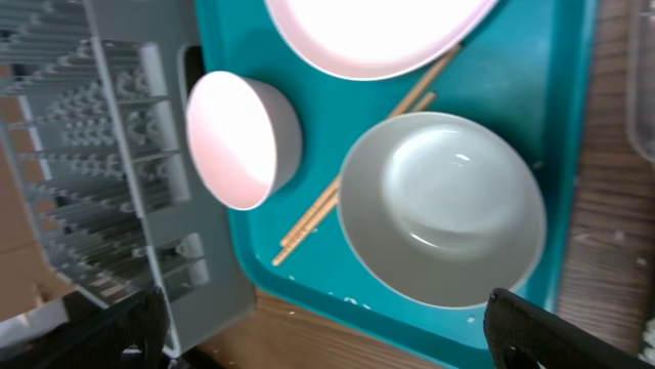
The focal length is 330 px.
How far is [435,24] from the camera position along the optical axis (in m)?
0.202

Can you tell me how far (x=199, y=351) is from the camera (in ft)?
1.821

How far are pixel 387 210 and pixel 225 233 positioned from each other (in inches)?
8.17

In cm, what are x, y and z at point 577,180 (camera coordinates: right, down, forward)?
(14.2, -0.1, 18.4)

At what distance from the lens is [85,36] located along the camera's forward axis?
44.3 cm

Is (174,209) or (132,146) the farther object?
(174,209)

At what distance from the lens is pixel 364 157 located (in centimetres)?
21.7

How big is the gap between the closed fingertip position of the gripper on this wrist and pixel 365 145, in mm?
130

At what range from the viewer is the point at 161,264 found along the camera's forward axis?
0.325 metres

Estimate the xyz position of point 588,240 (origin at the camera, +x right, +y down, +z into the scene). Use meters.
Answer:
(0.152, 0.033, 0.189)

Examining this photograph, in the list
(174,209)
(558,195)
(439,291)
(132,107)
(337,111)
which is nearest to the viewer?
(558,195)

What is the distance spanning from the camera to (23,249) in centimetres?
72.0

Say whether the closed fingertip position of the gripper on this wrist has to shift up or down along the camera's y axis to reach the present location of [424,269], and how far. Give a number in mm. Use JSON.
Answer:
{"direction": "down", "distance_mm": 25}

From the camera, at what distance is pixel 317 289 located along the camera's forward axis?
0.336 m

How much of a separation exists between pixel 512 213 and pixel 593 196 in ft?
0.135

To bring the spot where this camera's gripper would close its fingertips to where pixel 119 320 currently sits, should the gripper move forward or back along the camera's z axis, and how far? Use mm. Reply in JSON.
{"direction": "back", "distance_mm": 21}

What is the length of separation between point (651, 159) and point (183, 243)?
36.2cm

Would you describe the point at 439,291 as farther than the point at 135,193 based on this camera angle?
No

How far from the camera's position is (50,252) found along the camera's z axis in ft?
2.089

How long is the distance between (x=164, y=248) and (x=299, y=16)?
248 mm

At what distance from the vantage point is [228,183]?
326 mm

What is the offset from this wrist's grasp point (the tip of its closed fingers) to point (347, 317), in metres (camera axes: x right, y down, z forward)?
(0.021, 0.089, 0.212)

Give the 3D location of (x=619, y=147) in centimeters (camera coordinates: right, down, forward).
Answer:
(15.3, -1.8, 17.0)

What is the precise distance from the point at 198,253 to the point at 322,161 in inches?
6.94

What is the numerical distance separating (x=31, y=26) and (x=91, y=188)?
249 mm

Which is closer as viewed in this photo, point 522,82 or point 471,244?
point 522,82

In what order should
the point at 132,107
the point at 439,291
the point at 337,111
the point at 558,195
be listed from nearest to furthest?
1. the point at 558,195
2. the point at 439,291
3. the point at 337,111
4. the point at 132,107
